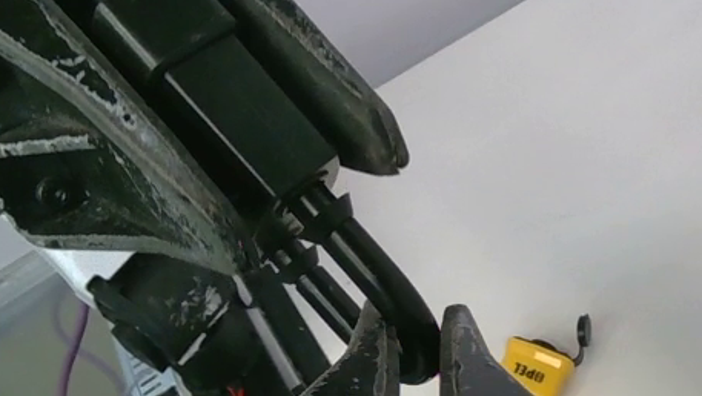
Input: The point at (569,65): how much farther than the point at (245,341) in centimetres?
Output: Roughly 14.6 centimetres
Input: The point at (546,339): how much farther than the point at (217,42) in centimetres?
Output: Roughly 35.1 centimetres
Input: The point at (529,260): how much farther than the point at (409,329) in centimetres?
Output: Roughly 40.1 centimetres
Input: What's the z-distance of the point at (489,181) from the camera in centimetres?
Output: Roughly 60.6 centimetres
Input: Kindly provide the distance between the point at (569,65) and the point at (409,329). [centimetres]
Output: Roughly 61.8 centimetres
